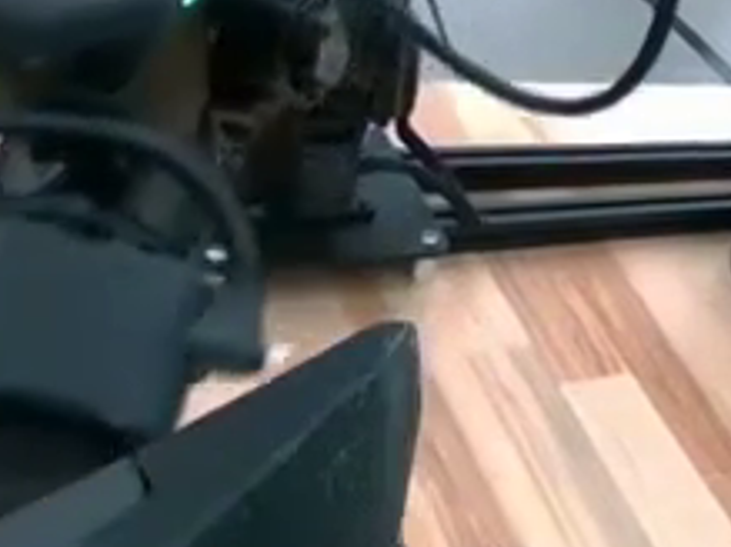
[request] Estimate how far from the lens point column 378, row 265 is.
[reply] Point column 378, row 265 sits about 0.589 metres away.
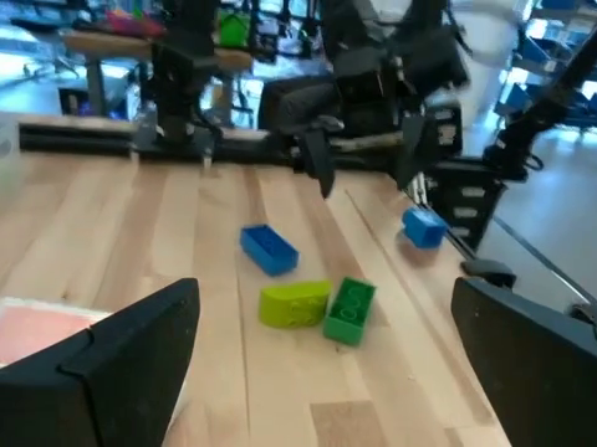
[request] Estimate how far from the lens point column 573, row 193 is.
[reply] Point column 573, row 193 sits about 3.307 metres away.
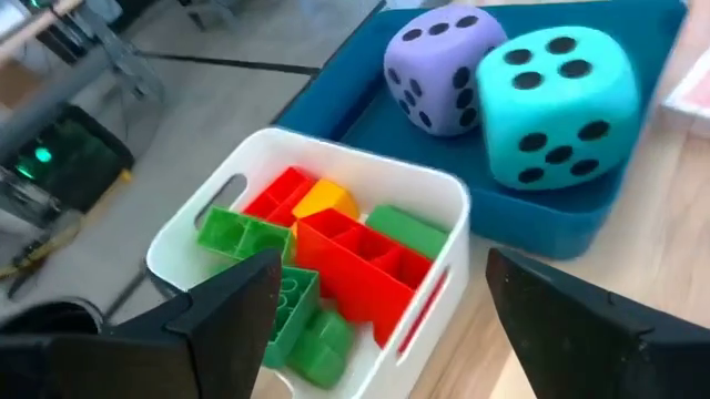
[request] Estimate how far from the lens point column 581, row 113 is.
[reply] Point column 581, row 113 sits about 0.197 metres away.
